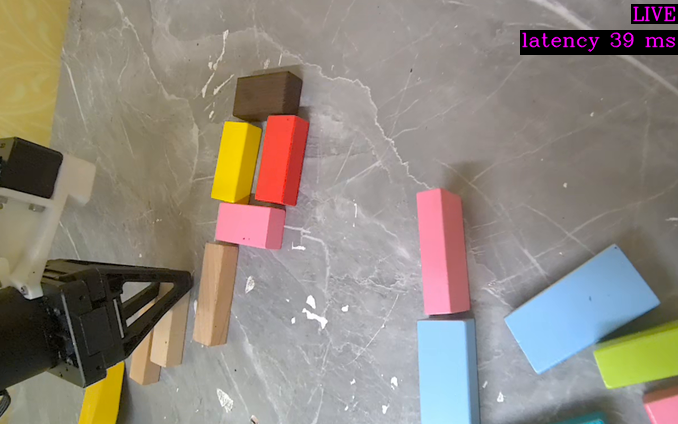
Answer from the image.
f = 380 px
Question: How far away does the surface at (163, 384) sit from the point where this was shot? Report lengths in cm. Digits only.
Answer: 36.7

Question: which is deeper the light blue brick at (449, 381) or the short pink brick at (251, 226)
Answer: short pink brick

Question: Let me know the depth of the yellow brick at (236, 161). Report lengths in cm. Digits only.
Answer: 32.1

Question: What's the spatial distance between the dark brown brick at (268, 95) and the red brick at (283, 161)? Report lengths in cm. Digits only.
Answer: 5.3

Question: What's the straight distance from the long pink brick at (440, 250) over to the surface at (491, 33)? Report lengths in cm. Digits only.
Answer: 12.4

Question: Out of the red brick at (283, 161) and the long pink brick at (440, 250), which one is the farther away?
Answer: red brick

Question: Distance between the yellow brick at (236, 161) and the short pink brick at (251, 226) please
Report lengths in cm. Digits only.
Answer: 5.4

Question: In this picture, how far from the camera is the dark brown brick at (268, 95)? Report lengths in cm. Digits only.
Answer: 30.7

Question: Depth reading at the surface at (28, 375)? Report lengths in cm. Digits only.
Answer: 28.4

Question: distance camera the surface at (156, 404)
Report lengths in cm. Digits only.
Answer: 37.0

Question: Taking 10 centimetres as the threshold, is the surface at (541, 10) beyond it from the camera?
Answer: yes

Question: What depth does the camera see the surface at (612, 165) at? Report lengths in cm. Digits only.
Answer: 16.8

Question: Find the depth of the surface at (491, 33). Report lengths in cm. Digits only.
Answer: 21.7

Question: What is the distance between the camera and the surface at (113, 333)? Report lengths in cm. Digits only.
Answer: 29.0

